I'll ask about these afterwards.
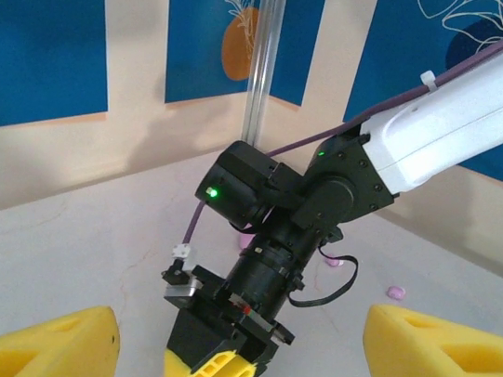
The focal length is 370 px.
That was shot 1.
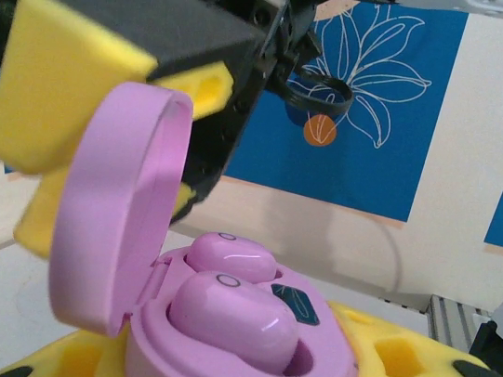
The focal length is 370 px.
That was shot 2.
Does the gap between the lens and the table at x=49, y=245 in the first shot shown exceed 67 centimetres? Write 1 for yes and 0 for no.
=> 0
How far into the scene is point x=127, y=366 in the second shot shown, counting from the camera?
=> ~6.1 centimetres
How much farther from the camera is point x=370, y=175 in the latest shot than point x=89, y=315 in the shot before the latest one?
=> 60.2 centimetres
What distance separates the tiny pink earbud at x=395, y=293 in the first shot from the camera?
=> ~52.0 centimetres
